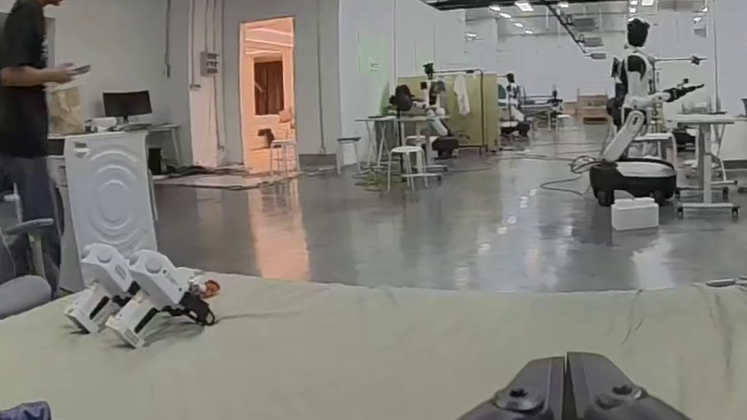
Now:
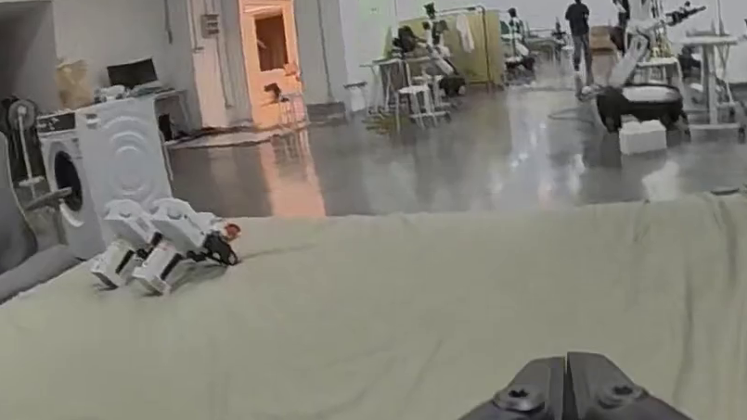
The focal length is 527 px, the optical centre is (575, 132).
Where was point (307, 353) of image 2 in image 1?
out of view
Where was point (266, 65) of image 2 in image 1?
[262, 109]
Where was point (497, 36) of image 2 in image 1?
[494, 100]
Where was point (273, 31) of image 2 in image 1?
[271, 77]
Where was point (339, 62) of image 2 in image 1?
[334, 114]
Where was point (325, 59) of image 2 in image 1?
[321, 110]
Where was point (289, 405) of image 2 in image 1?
out of view
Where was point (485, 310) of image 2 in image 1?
[470, 403]
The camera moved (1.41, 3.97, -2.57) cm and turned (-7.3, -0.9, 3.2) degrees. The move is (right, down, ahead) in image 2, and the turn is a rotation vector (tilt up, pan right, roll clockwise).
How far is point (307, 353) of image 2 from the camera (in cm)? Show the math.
Same point in image 1: out of view, so can't triangulate
Depth by eye: about 65.6 cm
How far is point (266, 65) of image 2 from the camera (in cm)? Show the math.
Same point in image 1: (262, 109)
Lens distortion: too large to triangulate
Depth by eye: about 699.6 cm
